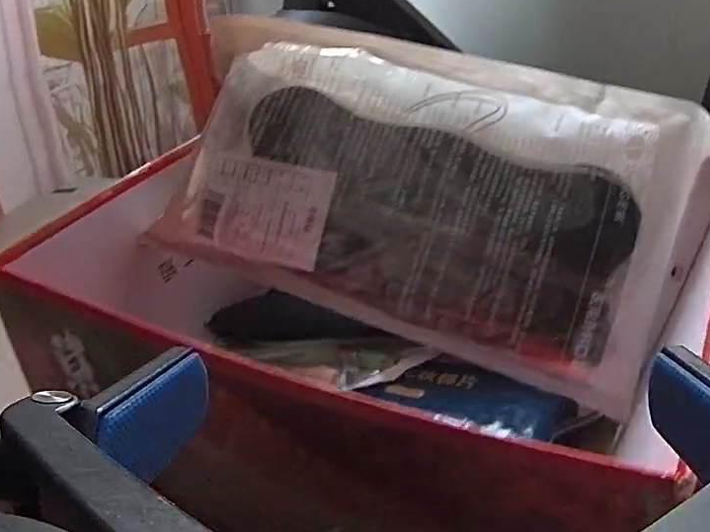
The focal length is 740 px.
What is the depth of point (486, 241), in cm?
34.0
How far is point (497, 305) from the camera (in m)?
0.331
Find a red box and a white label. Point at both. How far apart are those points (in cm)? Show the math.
Red box: at (290, 464), depth ≈ 23.6 cm
White label: at (263, 209), depth ≈ 35.9 cm
Difference across the image ≈ 8.9 cm
Depth difference = 35.9 − 23.6 = 12.3 cm
Total distance = √(difference across the image² + depth difference²) = √(8.9² + 12.3²) = 15.2 cm
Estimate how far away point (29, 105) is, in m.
0.648
